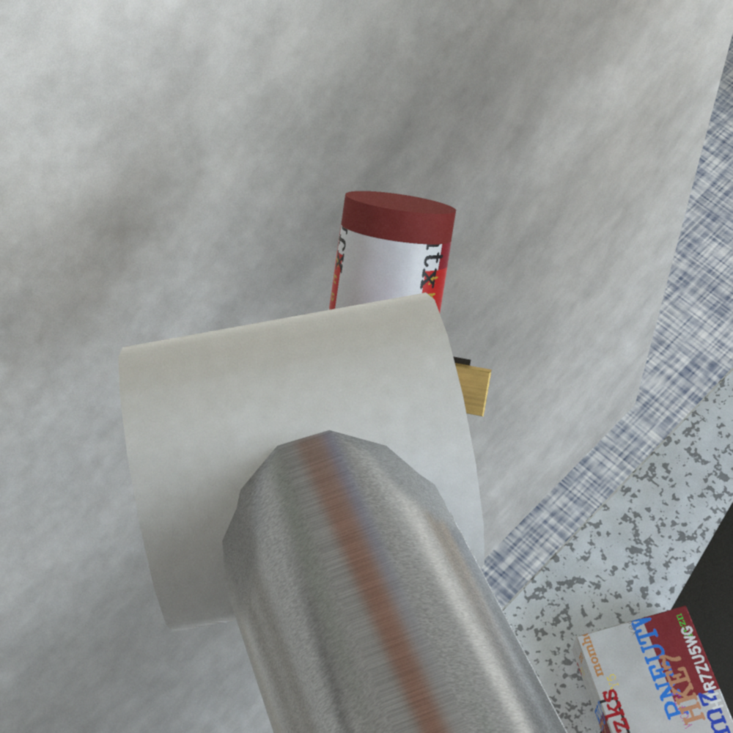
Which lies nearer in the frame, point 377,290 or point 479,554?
point 479,554

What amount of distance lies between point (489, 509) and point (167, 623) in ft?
4.43

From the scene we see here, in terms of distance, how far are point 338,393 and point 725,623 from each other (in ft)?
1.75

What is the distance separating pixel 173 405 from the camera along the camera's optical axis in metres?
0.52

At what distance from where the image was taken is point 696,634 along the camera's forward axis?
937mm

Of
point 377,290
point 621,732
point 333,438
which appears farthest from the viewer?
point 621,732

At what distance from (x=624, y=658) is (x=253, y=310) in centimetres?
34.7

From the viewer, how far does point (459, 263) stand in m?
1.28

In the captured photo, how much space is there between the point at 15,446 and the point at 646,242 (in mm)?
934

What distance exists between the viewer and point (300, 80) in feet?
2.97

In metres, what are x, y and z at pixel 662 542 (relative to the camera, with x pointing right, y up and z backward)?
(0.198, -0.118, -0.999)

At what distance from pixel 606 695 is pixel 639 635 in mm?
45

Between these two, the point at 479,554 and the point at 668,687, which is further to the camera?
the point at 668,687

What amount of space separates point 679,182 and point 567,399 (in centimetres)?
33.0

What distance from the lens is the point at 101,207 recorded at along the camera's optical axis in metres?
0.83

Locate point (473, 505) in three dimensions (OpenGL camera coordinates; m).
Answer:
(0.038, -0.049, -0.525)

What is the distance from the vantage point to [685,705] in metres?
0.92

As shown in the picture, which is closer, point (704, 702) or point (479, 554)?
point (479, 554)

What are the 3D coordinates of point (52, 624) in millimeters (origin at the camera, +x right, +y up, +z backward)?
(-235, -193, -1118)

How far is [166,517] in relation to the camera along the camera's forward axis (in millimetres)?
512

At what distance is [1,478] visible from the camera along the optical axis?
3.052ft

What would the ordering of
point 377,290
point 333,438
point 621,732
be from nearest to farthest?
point 333,438, point 377,290, point 621,732

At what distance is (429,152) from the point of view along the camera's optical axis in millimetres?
1104
